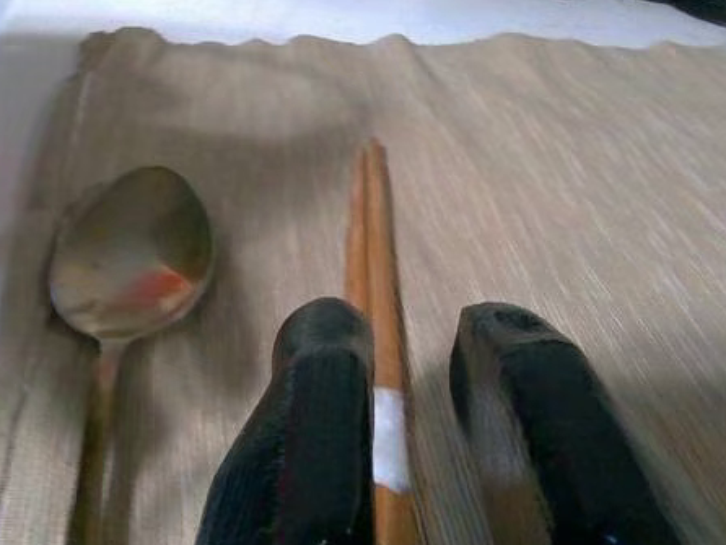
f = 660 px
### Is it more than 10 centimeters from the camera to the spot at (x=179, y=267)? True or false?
true

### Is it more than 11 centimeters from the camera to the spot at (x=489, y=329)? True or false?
false

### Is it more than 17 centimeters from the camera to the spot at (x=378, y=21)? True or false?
true

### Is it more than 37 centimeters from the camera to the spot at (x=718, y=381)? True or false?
false

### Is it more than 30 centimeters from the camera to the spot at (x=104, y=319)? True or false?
false

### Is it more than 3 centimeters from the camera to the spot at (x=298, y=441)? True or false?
true

